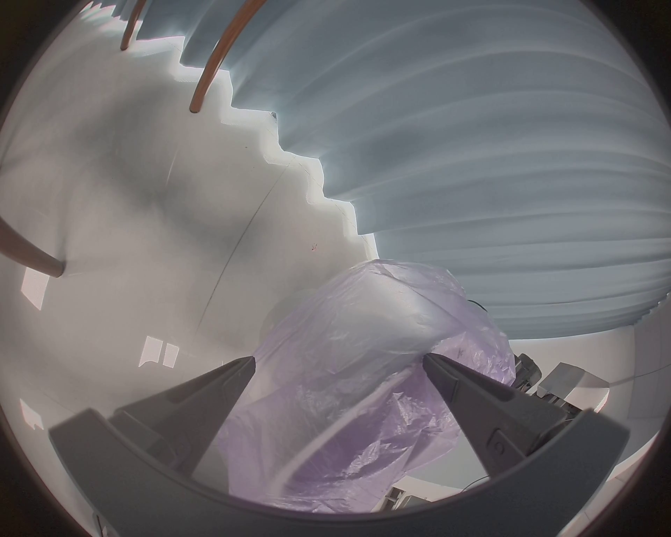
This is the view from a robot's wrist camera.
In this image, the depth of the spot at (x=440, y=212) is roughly 0.556 meters.
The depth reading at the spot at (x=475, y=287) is 0.790 meters.
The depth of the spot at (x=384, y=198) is 0.638 meters.
